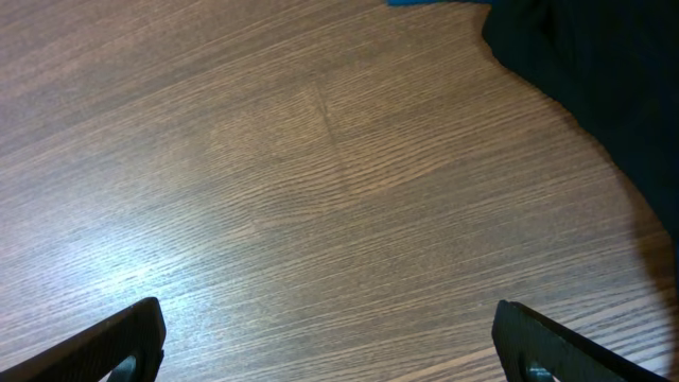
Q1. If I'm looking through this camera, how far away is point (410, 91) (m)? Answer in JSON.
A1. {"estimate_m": 0.255}

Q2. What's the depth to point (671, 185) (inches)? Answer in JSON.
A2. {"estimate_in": 8.0}

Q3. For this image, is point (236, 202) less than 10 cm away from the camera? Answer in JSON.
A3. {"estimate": false}

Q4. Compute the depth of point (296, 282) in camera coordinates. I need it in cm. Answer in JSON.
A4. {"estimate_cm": 24.3}

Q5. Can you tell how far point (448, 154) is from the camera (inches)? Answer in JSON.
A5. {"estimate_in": 9.5}

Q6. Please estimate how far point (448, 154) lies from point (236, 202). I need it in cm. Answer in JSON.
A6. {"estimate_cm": 16.0}

